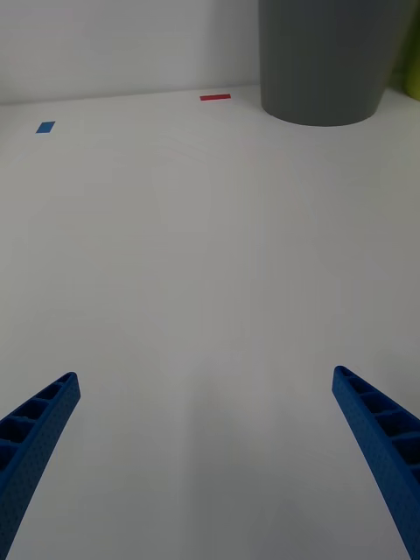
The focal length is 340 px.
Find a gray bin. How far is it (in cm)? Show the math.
Pixel: (324, 60)
Endpoints: (260, 63), (396, 63)
Span in the image = 396 - 260 = 136 px
True span ≈ 16.2 cm
Depth = focal length · true span / span in the image = 340 · 16.2 / 136 = 40.5 cm
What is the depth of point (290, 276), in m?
0.25
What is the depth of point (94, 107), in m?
0.51
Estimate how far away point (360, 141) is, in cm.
39.5
